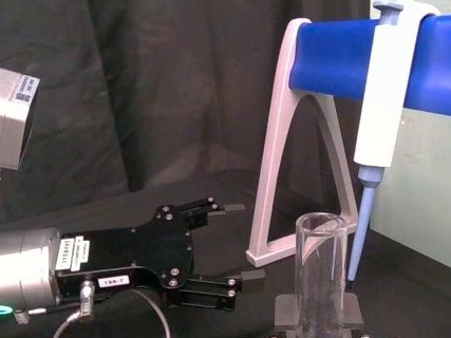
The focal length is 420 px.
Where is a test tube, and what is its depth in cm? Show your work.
Pixel: (312, 239)
Endpoints: (297, 302), (342, 302)
Span in pixels = 342 - 297 = 45 px
Actual span ≈ 1.5 cm
Depth = focal length · actual span / span in pixels = 420 · 1.5 / 45 = 14.0 cm
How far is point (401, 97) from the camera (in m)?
0.302
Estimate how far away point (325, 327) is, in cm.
14.2
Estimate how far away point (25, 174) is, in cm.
64.9
